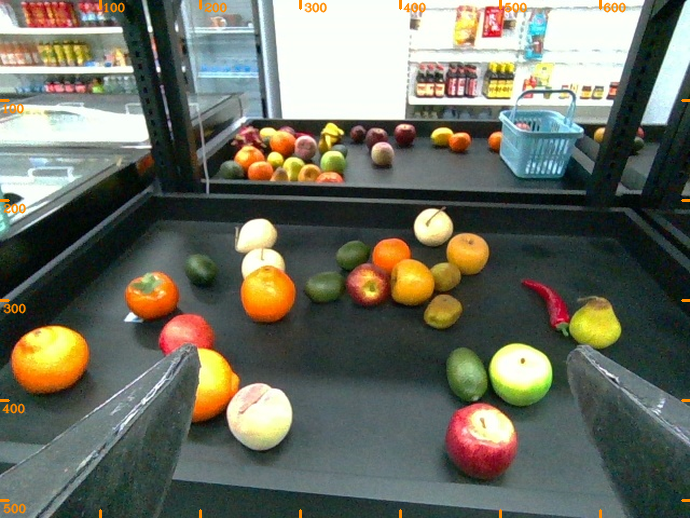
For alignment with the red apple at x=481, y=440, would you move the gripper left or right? right
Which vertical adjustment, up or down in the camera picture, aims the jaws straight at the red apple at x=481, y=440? down
